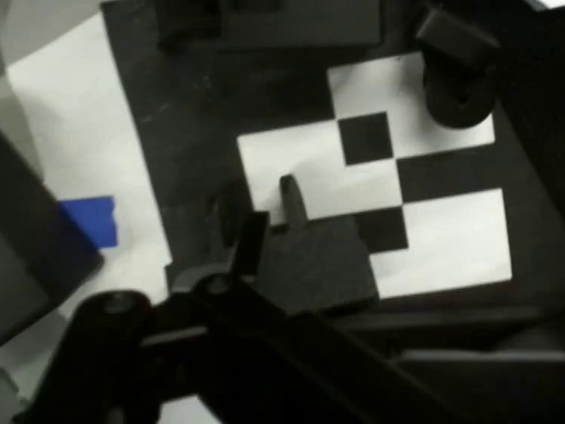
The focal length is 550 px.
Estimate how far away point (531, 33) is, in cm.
21.8
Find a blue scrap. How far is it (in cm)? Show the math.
Location: (91, 219)
Endpoints: (86, 198), (91, 241)
Apparent size = √((91 − 86)² + (241 − 198)²) = 43 px
True size ≈ 1.9 cm
Depth = focal length × true size ÷ apparent size = 550 × 1.9 ÷ 43 = 24.3 cm
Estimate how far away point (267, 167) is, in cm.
23.4
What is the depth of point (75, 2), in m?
0.221
